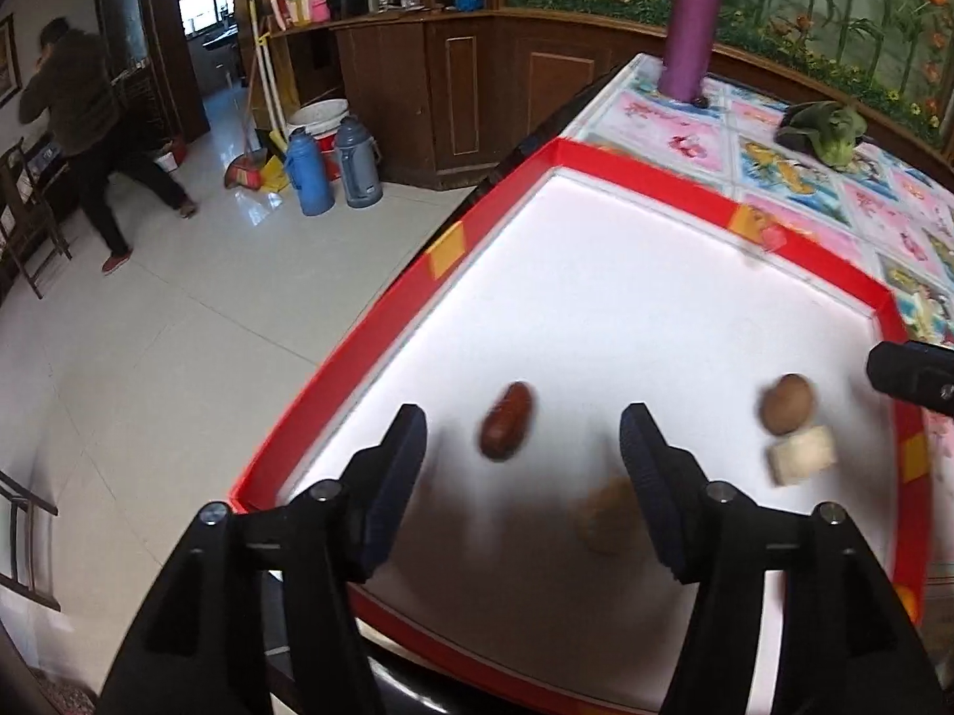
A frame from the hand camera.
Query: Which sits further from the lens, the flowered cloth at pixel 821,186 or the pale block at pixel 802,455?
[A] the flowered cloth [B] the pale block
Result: A
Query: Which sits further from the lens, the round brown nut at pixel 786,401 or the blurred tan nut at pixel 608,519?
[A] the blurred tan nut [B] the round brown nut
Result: B
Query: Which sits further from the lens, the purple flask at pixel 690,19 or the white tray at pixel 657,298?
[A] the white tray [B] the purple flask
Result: B
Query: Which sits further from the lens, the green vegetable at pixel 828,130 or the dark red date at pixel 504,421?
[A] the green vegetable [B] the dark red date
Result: A
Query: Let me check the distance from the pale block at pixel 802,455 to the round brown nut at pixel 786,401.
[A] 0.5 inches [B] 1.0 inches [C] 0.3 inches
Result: B
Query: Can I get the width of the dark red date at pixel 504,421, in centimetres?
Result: 1.6 centimetres.
